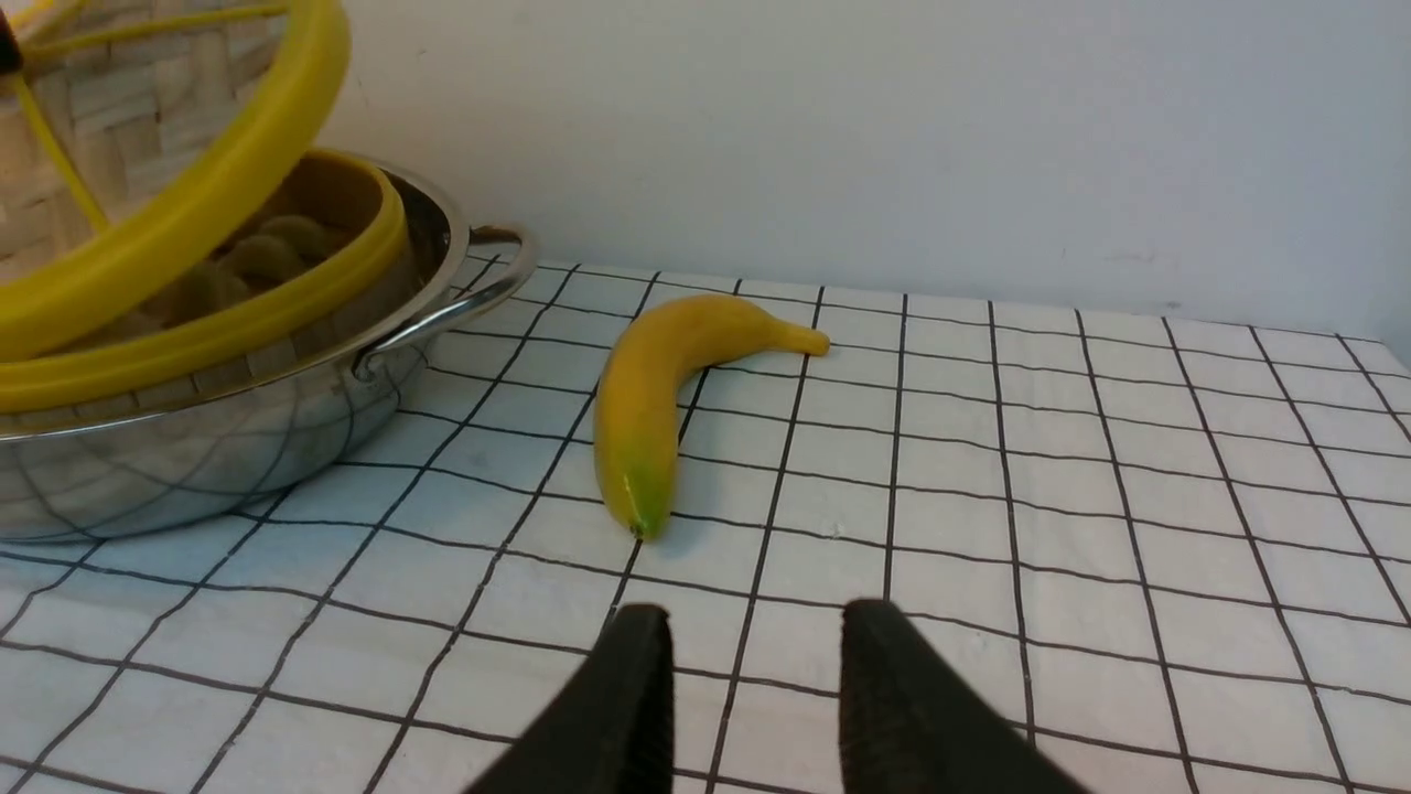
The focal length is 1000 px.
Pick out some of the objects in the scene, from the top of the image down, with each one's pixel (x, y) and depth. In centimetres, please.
- yellow woven basket: [137, 137], 34.6 cm
- yellow woven basket: [267, 334], 36.5 cm
- yellow banana: [636, 426], 40.1 cm
- silver metal bowl: [173, 465], 34.9 cm

